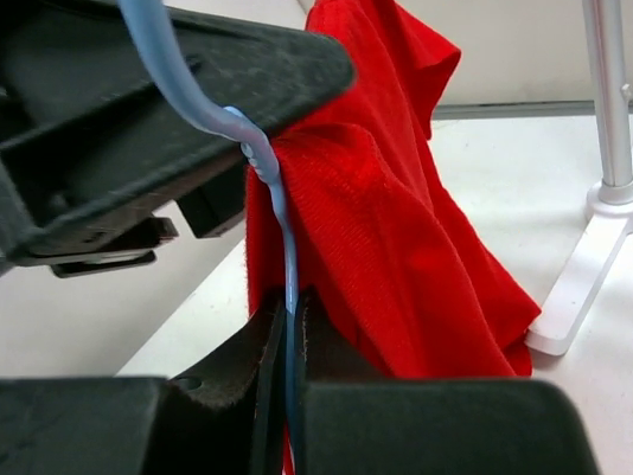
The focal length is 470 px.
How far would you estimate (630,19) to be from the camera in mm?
533

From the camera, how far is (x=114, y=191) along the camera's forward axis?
10.3 cm

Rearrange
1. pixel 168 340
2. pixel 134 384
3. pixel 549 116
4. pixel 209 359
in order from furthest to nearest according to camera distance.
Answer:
pixel 168 340
pixel 549 116
pixel 209 359
pixel 134 384

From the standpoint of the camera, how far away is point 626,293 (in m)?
0.40

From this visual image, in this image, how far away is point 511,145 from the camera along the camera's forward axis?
623 millimetres

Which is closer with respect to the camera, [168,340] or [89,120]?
[89,120]

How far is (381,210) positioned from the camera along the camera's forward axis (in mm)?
122

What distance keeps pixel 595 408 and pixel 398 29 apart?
1.032ft

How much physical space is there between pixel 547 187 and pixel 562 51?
20.6 centimetres

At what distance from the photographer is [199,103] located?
81mm

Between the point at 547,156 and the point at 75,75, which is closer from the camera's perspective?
the point at 75,75

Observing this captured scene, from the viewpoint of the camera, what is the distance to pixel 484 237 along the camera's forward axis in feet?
1.74

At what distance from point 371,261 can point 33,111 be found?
0.299ft

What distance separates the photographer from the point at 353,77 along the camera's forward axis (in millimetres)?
105

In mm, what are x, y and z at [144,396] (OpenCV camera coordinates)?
(-12, 11, 33)

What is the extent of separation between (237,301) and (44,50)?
58.1 centimetres

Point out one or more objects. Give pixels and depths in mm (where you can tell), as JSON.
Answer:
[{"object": "t-shirt", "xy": [394, 220], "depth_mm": 129}, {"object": "hanger", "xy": [285, 233]}]

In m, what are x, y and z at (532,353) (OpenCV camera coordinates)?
(0.186, 0.100, 0.403)
